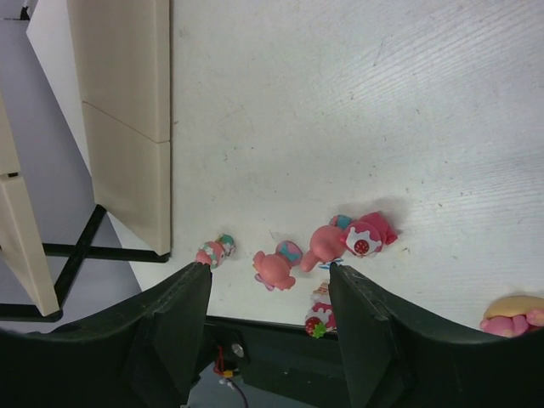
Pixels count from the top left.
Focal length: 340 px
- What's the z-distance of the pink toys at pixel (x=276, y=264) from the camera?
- 41.1 cm
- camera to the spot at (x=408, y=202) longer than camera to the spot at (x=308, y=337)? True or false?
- False
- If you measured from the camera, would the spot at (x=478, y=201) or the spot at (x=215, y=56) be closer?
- The spot at (x=478, y=201)
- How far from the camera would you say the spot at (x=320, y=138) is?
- 36.2 cm
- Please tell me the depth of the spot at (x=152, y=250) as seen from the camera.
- 65.3 cm
